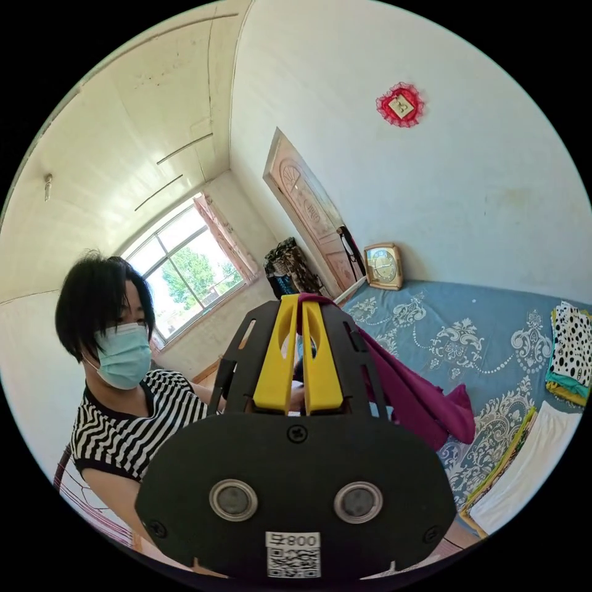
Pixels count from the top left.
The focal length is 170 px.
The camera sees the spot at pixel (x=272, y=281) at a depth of 10.6 ft.
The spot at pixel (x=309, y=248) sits 8.7 ft from the camera.
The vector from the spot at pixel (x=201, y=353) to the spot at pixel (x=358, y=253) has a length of 12.1 ft.
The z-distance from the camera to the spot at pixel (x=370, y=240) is 4.6 ft.
